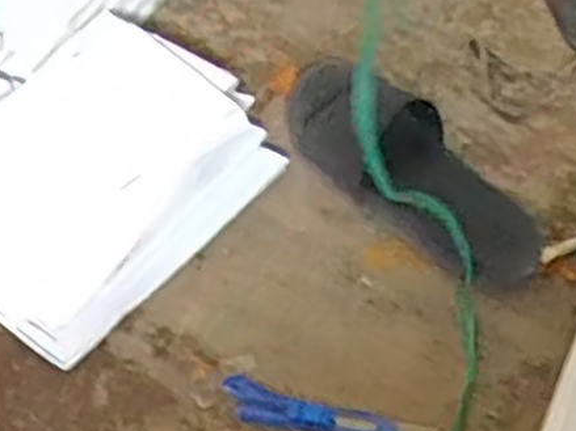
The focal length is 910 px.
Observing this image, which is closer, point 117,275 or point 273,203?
point 117,275

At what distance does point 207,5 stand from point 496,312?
0.457 m

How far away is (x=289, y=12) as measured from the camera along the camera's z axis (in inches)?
38.70

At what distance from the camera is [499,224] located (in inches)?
31.36

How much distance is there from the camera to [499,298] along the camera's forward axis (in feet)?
2.500

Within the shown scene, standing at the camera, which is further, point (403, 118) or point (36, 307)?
point (403, 118)

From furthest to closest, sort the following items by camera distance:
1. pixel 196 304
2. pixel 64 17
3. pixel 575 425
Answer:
pixel 64 17, pixel 196 304, pixel 575 425

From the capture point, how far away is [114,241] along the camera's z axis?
0.715 m

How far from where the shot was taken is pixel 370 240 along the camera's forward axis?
798mm

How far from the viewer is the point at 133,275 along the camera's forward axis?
2.366 ft

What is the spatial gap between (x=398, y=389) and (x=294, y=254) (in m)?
0.152

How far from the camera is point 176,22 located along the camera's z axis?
97.3 cm

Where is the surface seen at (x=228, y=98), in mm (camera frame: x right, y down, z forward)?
(-49, -96, 747)

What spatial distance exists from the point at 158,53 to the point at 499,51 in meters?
0.371

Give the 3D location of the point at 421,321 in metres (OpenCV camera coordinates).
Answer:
(0.109, 0.087, 0.751)

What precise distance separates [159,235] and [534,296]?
1.033ft

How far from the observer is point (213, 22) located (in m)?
0.971

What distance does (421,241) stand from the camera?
791 millimetres

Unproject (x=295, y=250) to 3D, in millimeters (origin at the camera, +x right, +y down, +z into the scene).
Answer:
(7, 31, 796)

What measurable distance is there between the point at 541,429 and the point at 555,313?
0.350 feet

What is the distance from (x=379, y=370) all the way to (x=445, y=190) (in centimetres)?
17.4

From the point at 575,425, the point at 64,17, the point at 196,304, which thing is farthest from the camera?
the point at 64,17

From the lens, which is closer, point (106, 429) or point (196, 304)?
point (106, 429)
